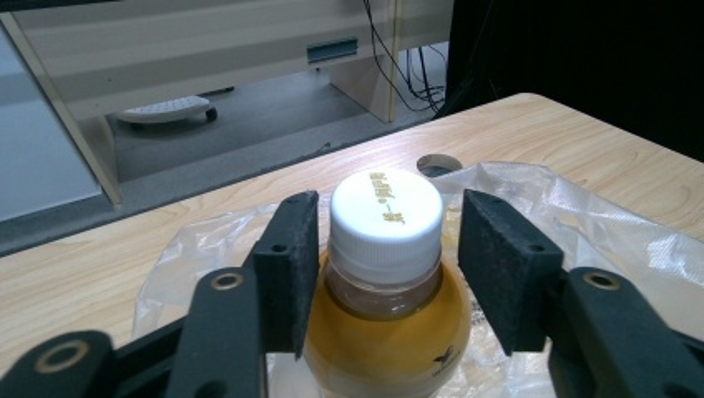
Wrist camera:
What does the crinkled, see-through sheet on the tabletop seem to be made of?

It seems to be made of thin, clear plastic.

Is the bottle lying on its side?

No, it's upright.

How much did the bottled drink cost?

The photo doesn't show a price, so I can't tell what it cost.

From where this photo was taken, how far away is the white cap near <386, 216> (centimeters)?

It's 8.8 cm away.

